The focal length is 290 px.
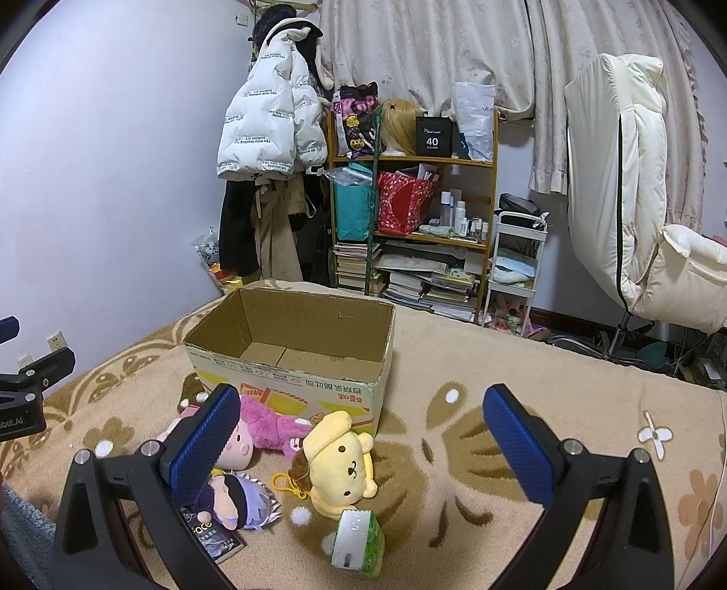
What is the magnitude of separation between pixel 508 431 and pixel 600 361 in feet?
1.832

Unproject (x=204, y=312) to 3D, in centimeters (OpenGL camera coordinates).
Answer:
(-38.4, -4.1, -61.9)

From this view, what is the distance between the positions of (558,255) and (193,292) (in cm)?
181.8

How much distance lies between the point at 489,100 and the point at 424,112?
0.953 feet

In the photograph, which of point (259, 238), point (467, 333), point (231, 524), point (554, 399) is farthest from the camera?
point (259, 238)

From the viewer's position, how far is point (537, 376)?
404 mm

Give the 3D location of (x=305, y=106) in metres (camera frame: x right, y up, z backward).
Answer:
(-0.236, 0.771, -0.972)

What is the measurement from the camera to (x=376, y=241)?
125.6 centimetres

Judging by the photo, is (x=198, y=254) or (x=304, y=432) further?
(x=198, y=254)

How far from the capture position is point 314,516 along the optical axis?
0.230 m

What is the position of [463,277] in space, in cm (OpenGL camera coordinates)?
(42.9, 7.7, -117.9)

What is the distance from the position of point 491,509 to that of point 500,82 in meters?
1.346

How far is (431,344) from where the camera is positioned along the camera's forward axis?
1.633 feet

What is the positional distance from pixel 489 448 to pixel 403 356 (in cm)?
21.7

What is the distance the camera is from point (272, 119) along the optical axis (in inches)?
34.76

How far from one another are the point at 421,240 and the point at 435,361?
0.784 metres

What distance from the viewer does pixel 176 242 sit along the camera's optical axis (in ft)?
3.778

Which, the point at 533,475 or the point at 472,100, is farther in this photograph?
the point at 472,100

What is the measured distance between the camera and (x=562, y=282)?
3.839ft

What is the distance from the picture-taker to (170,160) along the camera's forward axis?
39.56 inches

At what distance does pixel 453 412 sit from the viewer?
0.353 m

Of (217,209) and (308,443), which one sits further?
(217,209)

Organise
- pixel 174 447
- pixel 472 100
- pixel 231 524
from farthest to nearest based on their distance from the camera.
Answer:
pixel 472 100 > pixel 231 524 > pixel 174 447
